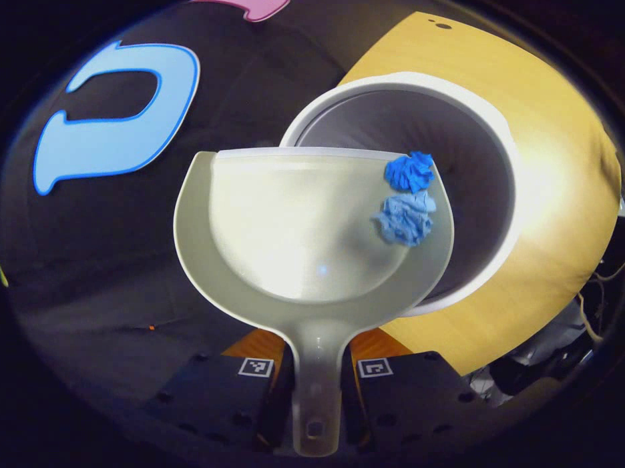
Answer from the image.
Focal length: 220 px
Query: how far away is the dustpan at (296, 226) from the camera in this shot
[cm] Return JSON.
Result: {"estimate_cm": 15.3}
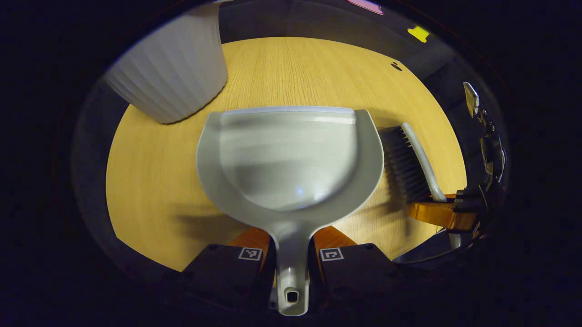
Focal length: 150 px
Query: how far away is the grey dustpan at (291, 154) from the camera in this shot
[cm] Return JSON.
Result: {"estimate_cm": 15.2}
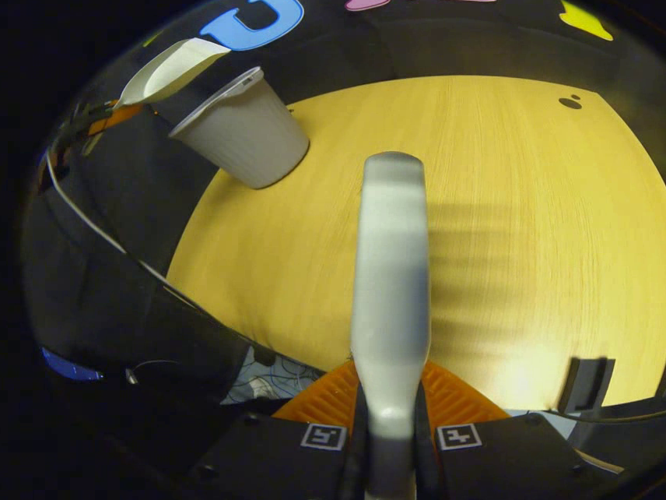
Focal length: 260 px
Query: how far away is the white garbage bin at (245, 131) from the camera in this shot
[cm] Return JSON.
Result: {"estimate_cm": 37.1}
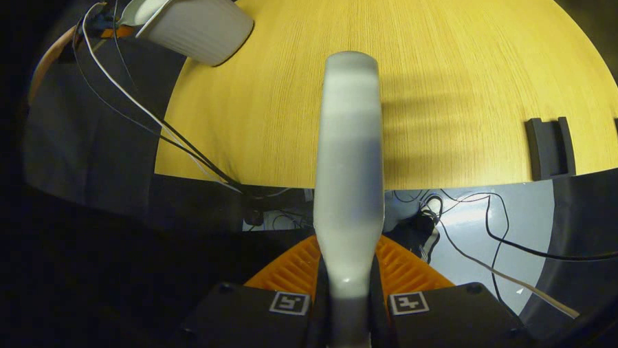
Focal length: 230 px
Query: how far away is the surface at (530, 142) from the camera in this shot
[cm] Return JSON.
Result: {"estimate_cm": 13.9}
